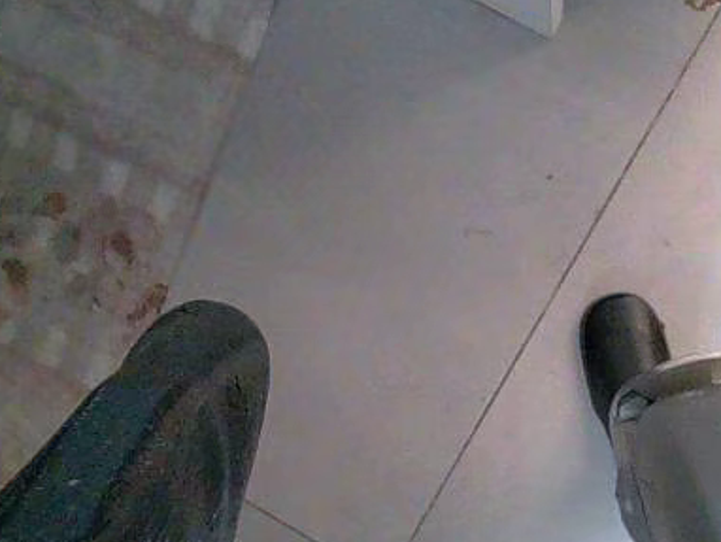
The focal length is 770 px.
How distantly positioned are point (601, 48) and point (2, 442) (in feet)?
2.202

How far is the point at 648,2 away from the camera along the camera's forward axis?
60.1cm

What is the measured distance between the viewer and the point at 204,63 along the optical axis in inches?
27.98

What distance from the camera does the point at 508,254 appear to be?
646 millimetres

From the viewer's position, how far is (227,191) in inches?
28.15

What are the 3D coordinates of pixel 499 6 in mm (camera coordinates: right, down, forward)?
(109, -207, 605)

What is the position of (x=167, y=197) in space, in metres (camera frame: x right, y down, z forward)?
(-0.172, -0.066, 0.732)

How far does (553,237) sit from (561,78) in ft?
0.423

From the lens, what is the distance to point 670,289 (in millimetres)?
612

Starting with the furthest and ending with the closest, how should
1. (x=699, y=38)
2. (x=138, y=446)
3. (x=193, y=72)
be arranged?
(x=193, y=72) → (x=699, y=38) → (x=138, y=446)

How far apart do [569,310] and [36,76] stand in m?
0.527

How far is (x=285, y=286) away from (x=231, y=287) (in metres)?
0.053

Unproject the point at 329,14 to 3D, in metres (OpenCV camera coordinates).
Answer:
(-0.024, -0.217, 0.674)

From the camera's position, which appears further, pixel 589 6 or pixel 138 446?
pixel 589 6

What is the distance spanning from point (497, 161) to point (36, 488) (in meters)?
0.603

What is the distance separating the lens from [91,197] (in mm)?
752

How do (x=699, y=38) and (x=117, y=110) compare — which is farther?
(x=117, y=110)

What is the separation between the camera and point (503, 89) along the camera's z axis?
63.6 cm

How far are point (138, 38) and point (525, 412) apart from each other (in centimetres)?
47.5

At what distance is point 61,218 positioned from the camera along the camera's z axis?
2.501 ft

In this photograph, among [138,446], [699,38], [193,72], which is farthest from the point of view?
[193,72]

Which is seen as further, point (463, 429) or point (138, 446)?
point (463, 429)

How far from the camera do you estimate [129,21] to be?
72.7 centimetres
